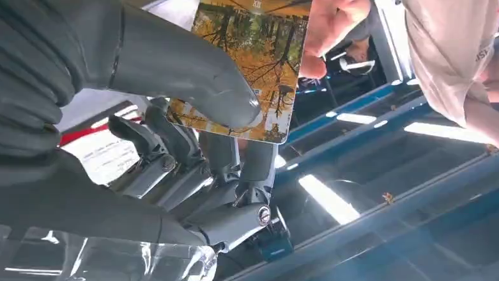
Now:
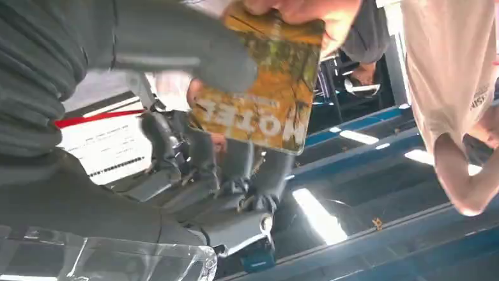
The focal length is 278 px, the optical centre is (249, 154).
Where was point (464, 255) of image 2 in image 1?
[476, 216]
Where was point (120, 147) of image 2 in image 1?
[121, 158]
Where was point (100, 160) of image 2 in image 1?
[103, 174]
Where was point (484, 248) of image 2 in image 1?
[495, 207]
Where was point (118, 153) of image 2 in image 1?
[120, 165]
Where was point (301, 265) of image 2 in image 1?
[318, 247]
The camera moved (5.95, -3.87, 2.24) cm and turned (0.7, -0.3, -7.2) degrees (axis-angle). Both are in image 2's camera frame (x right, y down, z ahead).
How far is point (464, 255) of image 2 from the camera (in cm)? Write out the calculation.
In image 1: (476, 216)
Lens distortion: small
Without the rotation = (476, 216) rotated by (-0.7, 0.3, 7.2) degrees = (469, 248)
Disparity in y = 248 - 255 = -7 px, too small to triangulate
Depth: about 195.6 cm
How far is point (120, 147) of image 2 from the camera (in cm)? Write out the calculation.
In image 1: (121, 158)
Lens distortion: small
Without the rotation = (121, 158) rotated by (-0.7, 0.3, 7.2) degrees = (123, 145)
Disparity in x = 123 - 120 = 3 px, too small to triangulate
Depth: about 642.1 cm
